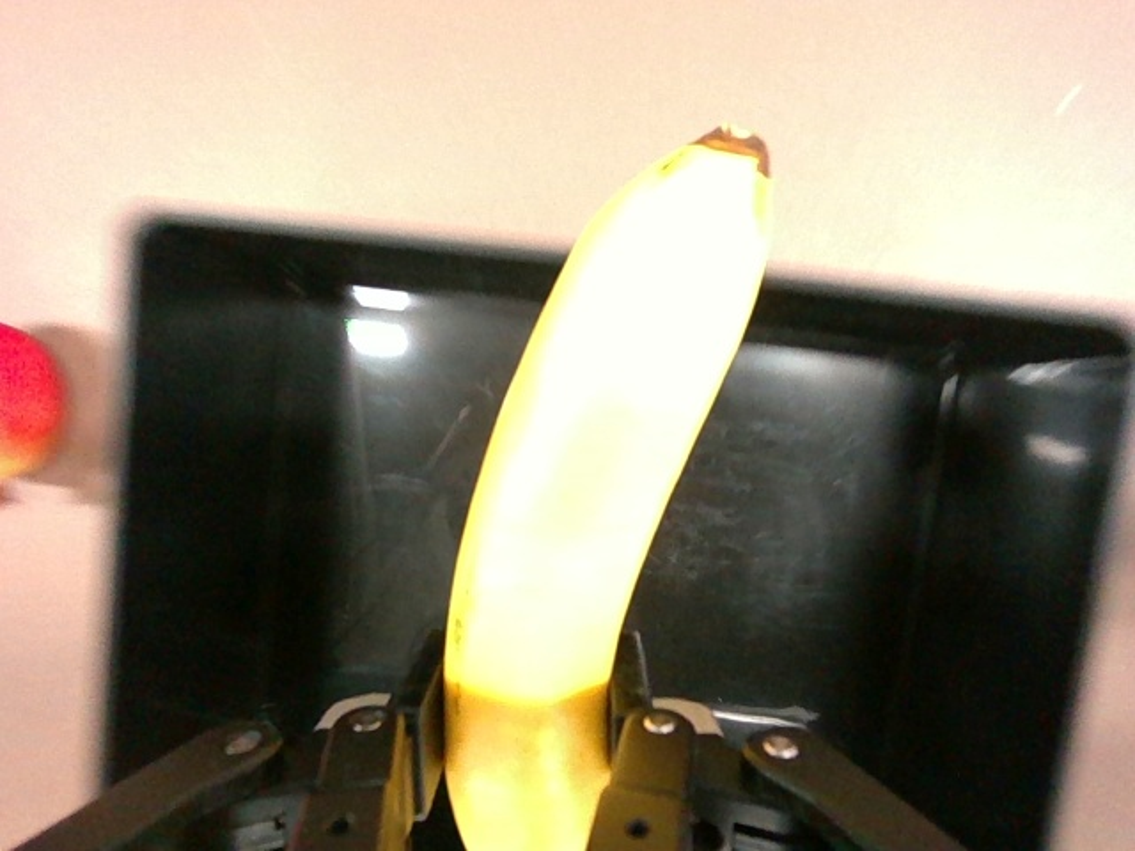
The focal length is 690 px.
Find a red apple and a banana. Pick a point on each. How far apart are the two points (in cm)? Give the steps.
Red apple: pixel (29, 373), depth ≈ 29.6 cm
Banana: pixel (641, 327), depth ≈ 11.2 cm
Difference across the image ≈ 24.7 cm
Depth difference = 29.6 − 11.2 = 18.4 cm
Straight-line distance = √(difference across the image² + depth difference²) = √(24.7² + 18.4²) = 30.8 cm
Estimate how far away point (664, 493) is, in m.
0.123
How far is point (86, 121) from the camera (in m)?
0.311
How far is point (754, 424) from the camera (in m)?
0.304
